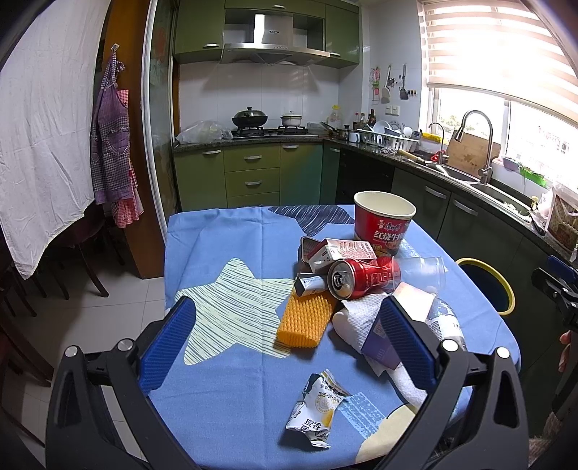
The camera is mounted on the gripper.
Question: In this picture, how far from the camera is the orange sponge?
[A] 27.2 cm
[B] 52.9 cm
Answer: A

Question: Between the bench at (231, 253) and the noodle cup, what's closest to the camera?
[A] the noodle cup
[B] the bench
Answer: A

Question: In the real world, how wide is the red can?
[A] 2.8 cm
[B] 7.6 cm
[C] 1.7 cm
[D] 4.6 cm
Answer: D

Question: Give the 3D distance separating the orange sponge at (305, 319) and the noodle cup at (383, 219).
[A] 6.6 cm
[B] 23.4 cm
[C] 12.4 cm
Answer: B

Question: How far off is the torn wrapper from whoever took this picture?
[A] 1.7 cm
[B] 3.7 cm
[C] 16.4 cm
[D] 7.8 cm
Answer: C

